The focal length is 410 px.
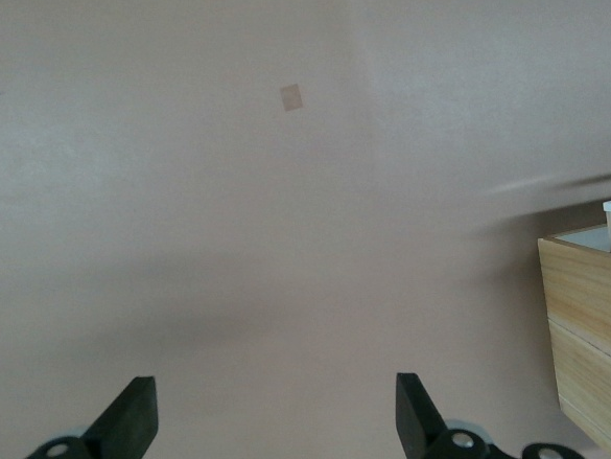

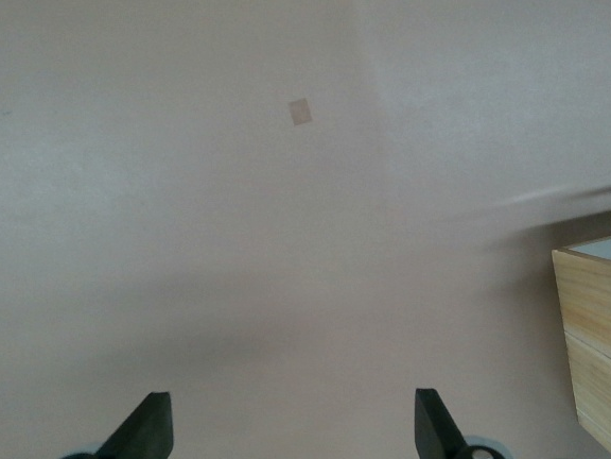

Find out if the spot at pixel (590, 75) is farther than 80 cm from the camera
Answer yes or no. No
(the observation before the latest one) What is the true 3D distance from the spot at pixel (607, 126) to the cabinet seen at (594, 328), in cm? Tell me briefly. Approximately 26.0 cm.
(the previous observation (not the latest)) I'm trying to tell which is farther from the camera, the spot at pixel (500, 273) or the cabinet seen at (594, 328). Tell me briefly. The spot at pixel (500, 273) is the more distant one.
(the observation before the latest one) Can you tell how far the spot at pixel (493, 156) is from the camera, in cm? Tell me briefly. About 52.4 cm.
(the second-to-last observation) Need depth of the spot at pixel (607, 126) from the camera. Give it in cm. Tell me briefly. It's about 51.9 cm away.
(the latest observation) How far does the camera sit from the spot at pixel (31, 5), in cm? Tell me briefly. Estimated at 52.0 cm.
